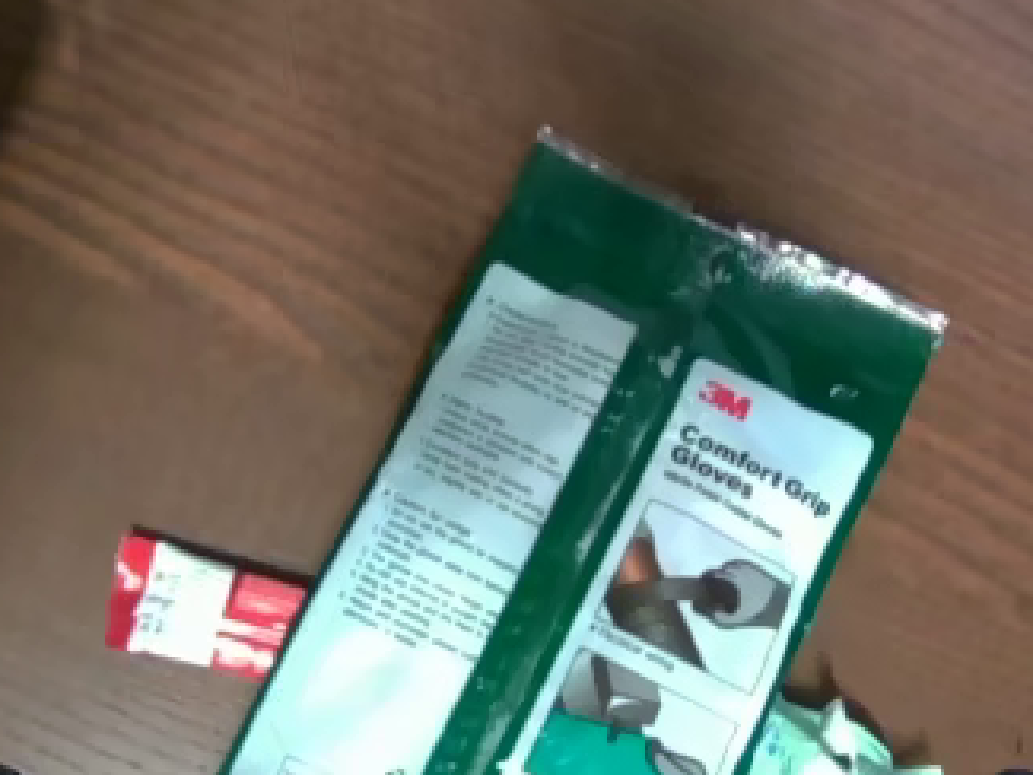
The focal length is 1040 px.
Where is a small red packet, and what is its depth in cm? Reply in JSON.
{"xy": [208, 608], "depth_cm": 30.9}
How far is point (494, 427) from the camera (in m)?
0.304
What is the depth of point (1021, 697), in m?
0.338
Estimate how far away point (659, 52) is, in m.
0.352
